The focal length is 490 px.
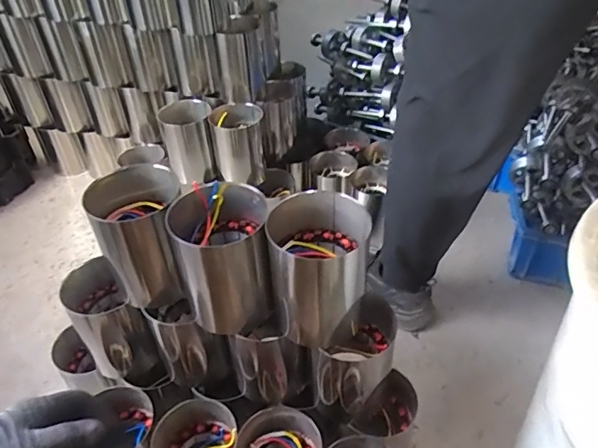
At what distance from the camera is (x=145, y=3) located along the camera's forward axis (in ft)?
3.374

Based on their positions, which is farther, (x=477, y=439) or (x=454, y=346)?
(x=454, y=346)

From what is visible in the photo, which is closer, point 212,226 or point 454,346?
point 212,226

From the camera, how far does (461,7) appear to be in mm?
569

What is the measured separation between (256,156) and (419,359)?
588 millimetres

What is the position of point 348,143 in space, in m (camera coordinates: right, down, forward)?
(0.134, -0.220, 1.351)

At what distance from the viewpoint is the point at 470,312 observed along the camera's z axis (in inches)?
41.29

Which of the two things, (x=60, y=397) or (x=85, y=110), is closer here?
(x=60, y=397)

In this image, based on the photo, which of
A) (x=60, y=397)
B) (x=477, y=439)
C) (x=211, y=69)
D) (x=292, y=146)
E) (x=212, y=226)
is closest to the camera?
(x=60, y=397)

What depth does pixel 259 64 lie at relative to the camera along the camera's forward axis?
1.160m

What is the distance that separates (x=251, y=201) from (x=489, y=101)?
329 millimetres

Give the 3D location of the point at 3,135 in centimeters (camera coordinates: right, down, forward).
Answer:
(-79.0, -23.7, 132.1)

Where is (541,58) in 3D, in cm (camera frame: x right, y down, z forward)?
(27.3, -18.6, 55.7)

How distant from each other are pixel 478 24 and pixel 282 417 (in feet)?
1.980

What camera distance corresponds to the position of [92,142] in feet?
4.555

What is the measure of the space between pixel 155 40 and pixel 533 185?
2.856 feet

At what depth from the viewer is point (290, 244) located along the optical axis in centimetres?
63.4

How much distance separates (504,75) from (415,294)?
1.590 feet

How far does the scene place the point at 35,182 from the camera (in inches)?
58.05

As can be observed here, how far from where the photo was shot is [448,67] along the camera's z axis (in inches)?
25.34

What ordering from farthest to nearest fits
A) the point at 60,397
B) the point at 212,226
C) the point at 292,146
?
the point at 292,146, the point at 212,226, the point at 60,397

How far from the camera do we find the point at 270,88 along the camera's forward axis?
118.8cm

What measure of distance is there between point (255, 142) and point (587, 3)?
754mm
